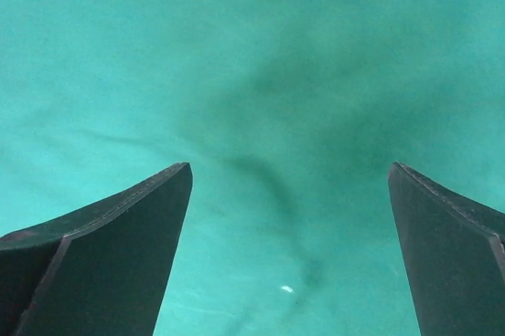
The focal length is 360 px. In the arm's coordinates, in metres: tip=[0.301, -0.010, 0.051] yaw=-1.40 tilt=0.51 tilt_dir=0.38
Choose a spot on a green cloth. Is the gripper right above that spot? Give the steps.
Green cloth: pixel (290, 48)
Going straight down, the gripper lands at: (298, 134)
Error right in the picture: about -0.005 m
Error up in the picture: about 0.044 m
Picture right, in the arm's axes = (cos(yaw), sin(yaw)) = (cos(-1.40), sin(-1.40)) = (0.170, -0.985)
Picture up, in the arm's axes = (-sin(yaw), cos(yaw)) = (0.985, 0.170)
Move = error right * picture right + error up * picture up = -0.005 * (0.170, -0.985) + 0.044 * (0.985, 0.170) = (0.042, 0.012) m
New position = tip + move = (0.301, -0.010) + (0.042, 0.012) = (0.343, 0.002) m
Distance to move = sqrt(0.042^2 + 0.012^2) = 0.044 m
Lined up (within 0.02 m)? 0.044 >= 0.02, so no
